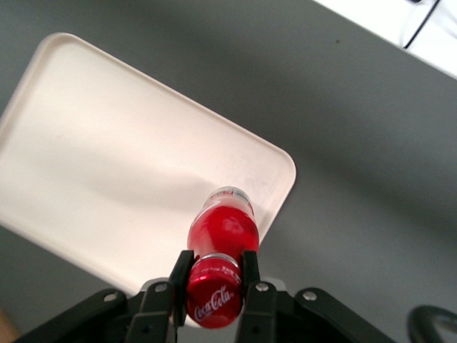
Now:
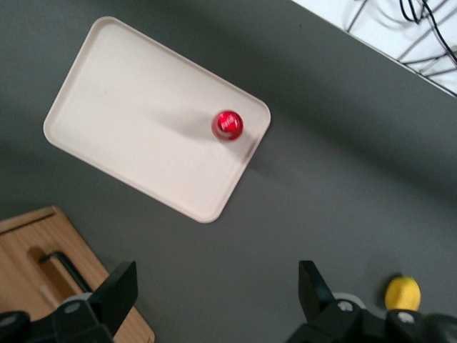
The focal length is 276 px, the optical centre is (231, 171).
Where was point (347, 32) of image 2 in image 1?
[404, 49]
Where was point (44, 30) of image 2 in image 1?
out of view
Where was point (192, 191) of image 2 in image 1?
hidden
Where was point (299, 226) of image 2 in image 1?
hidden
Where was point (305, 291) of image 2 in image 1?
on the gripper
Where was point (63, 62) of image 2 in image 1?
[2, 96]
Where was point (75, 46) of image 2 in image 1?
[19, 73]
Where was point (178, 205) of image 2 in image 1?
hidden
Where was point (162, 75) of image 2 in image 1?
[140, 112]
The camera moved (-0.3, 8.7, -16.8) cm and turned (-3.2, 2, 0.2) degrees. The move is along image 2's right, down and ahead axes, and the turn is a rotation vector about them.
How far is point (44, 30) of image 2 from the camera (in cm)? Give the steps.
Same point in image 1: out of view, so can't triangulate
Depth ≈ 51.5 cm
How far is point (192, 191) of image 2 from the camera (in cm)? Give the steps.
Same point in image 1: hidden, so can't triangulate
Depth ≈ 55.5 cm
